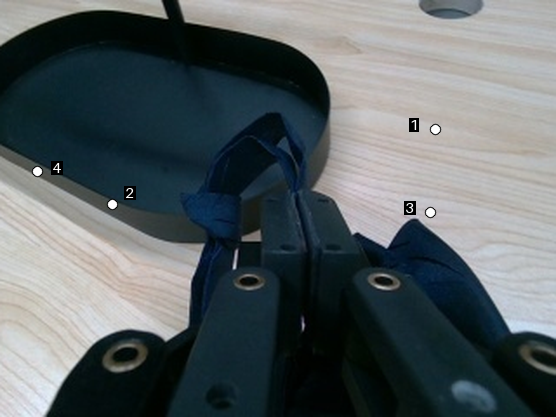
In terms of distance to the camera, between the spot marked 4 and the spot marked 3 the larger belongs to the spot marked 4.
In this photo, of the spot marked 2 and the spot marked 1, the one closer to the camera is the spot marked 2.
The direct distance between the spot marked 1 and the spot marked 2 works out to twenty centimetres.
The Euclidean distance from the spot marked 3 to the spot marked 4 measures twenty-four centimetres.
